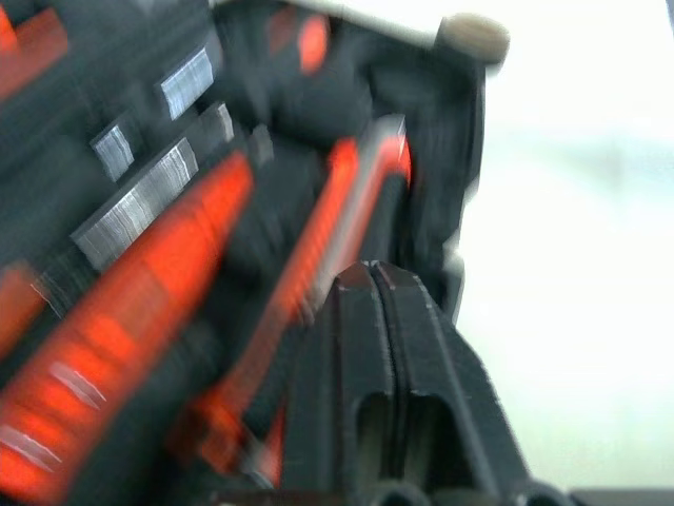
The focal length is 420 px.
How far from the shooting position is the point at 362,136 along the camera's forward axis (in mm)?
153

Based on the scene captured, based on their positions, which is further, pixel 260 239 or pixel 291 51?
pixel 291 51

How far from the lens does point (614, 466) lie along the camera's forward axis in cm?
11.0

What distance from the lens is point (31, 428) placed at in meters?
0.076

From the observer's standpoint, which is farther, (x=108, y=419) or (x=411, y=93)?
(x=411, y=93)

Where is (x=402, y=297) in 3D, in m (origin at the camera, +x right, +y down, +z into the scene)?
(0.011, 0.008, 0.073)

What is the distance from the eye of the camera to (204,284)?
11.1 cm

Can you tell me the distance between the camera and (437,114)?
174mm

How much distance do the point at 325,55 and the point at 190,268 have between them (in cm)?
12.2

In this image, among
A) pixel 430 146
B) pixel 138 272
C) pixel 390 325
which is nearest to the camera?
pixel 390 325

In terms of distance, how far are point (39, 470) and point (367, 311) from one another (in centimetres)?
6.5

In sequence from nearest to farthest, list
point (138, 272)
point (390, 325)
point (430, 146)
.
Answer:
point (390, 325)
point (138, 272)
point (430, 146)

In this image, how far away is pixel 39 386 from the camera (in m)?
0.079

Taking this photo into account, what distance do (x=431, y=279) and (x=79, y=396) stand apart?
0.096m

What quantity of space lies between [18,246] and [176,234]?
0.117ft

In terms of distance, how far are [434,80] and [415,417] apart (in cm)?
16.7

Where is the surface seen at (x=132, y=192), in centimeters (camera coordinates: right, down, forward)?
(-5.8, -1.7, 11.7)

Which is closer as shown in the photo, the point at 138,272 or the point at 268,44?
the point at 138,272

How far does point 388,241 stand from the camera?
129 millimetres

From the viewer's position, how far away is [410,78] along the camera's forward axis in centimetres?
18.6

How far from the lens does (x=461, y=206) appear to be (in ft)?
0.488

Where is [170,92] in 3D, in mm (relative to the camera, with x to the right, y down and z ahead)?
(-59, -57, 147)

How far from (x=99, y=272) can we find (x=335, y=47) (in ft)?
0.467
